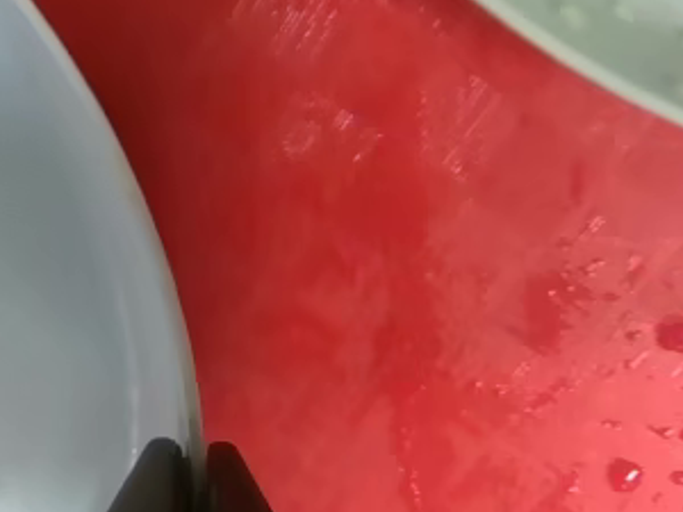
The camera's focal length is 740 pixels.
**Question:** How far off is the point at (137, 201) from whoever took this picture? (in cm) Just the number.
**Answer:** 10.1

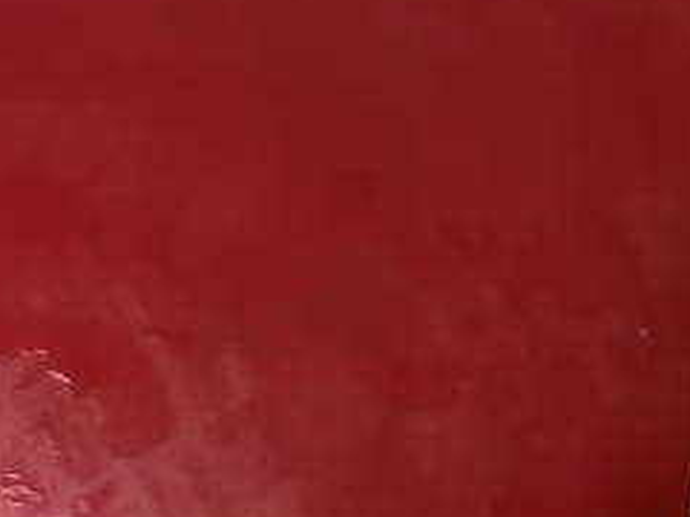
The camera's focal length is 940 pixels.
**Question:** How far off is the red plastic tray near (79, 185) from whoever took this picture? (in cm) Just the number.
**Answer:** 13.4

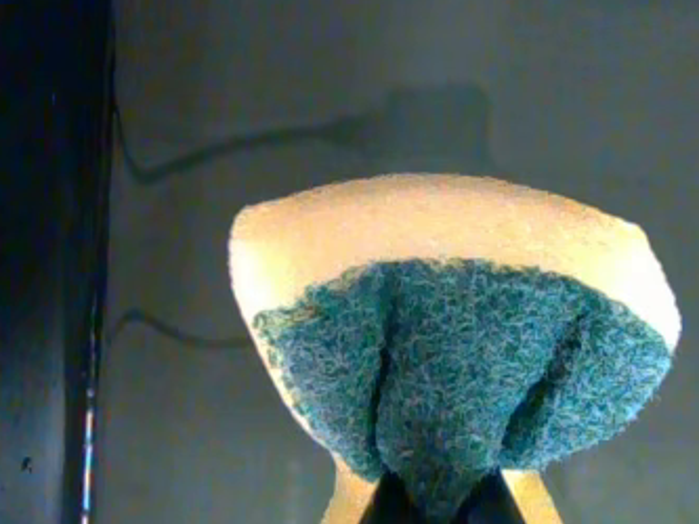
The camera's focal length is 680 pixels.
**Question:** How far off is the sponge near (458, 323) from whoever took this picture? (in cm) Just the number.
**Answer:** 7.5

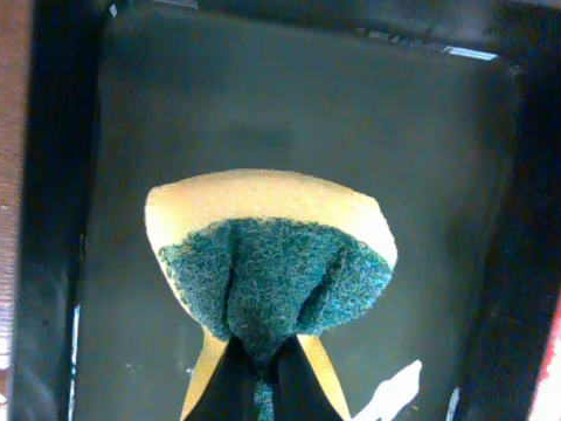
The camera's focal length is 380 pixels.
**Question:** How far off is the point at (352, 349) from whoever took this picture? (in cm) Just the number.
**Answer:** 17.5

